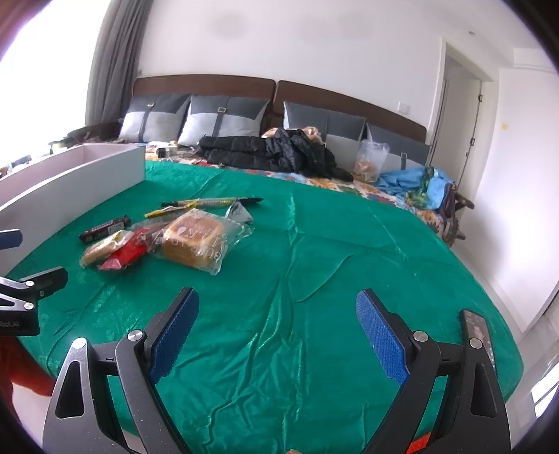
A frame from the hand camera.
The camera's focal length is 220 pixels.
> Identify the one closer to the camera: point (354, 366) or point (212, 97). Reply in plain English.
Point (354, 366).
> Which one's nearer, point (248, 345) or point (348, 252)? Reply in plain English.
Should be point (248, 345).
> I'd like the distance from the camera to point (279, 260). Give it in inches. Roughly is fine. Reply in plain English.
The depth is 13 in.
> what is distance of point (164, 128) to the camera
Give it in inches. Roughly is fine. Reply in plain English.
About 50 in from the camera.
